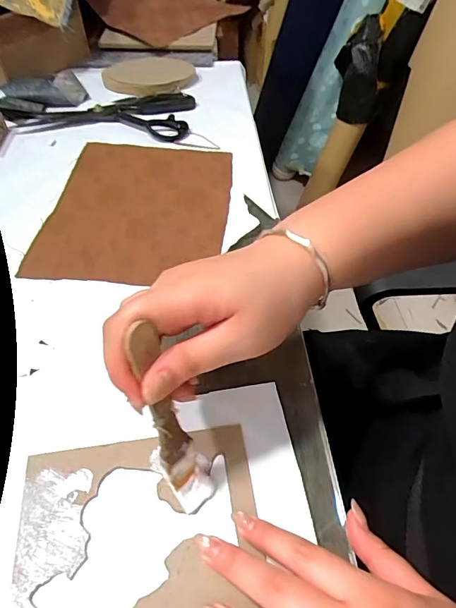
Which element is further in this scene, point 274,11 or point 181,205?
point 274,11

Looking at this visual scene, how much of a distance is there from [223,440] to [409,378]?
0.167 m

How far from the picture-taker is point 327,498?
292 mm

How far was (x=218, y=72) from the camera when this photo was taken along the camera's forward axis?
70.0cm

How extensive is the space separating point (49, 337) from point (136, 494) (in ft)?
0.511

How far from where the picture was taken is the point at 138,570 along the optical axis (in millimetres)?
258

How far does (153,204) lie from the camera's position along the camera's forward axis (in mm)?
459

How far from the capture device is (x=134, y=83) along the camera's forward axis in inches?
25.62

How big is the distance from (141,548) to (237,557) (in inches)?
2.42

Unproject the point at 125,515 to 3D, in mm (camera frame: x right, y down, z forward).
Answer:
(-67, 138, 278)

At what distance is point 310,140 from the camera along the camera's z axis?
157.0 cm

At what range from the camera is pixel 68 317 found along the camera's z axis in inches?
15.00

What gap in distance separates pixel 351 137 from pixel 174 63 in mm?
827

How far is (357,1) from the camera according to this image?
3.910 ft

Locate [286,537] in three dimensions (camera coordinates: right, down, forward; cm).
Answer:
(3.4, 13.7, 25.0)

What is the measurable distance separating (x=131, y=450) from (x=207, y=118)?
0.475 meters

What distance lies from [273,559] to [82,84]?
70.0 centimetres

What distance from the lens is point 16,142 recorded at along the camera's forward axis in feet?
1.841

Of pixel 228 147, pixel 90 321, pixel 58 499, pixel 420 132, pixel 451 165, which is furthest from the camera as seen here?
pixel 420 132

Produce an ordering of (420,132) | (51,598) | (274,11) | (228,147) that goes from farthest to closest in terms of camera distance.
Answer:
1. (274,11)
2. (420,132)
3. (228,147)
4. (51,598)

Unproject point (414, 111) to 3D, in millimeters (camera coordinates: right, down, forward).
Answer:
(494, -511, 1139)

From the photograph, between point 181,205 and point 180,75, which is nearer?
point 181,205

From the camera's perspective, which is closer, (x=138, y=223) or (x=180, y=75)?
(x=138, y=223)
